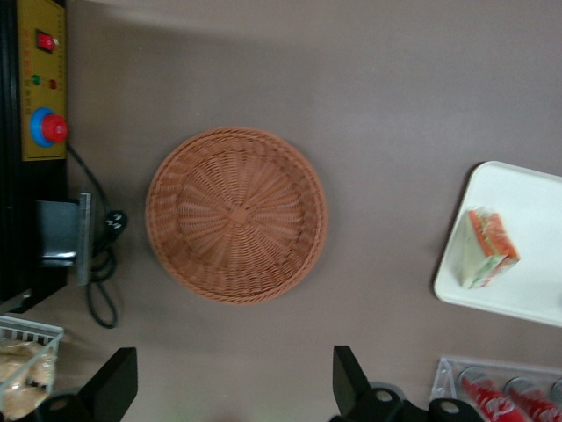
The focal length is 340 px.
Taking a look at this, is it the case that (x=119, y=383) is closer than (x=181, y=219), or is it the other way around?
(x=119, y=383)

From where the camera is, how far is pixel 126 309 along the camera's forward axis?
2.083 ft

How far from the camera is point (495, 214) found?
600mm

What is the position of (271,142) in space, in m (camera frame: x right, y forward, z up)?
(-0.018, 0.532, 0.113)

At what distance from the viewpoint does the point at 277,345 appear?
65.3cm

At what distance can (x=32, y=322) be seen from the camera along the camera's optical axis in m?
0.63

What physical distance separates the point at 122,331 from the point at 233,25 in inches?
22.74

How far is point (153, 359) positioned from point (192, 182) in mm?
358

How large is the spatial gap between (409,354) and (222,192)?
0.47 metres

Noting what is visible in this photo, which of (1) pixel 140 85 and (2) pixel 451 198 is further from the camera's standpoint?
(2) pixel 451 198

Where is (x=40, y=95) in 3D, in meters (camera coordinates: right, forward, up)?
(-0.348, 0.486, 0.172)

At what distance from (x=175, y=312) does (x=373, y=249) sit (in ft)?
1.27

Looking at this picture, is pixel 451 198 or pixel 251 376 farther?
pixel 251 376

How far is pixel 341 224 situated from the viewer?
0.61m

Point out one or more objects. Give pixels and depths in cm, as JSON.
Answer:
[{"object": "basket", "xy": [235, 214], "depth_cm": 58.7}, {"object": "sandwich", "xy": [487, 249], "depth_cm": 52.9}]

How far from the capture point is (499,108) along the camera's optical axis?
1.873 feet

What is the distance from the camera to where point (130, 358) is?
135 millimetres

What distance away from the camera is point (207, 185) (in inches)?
22.68
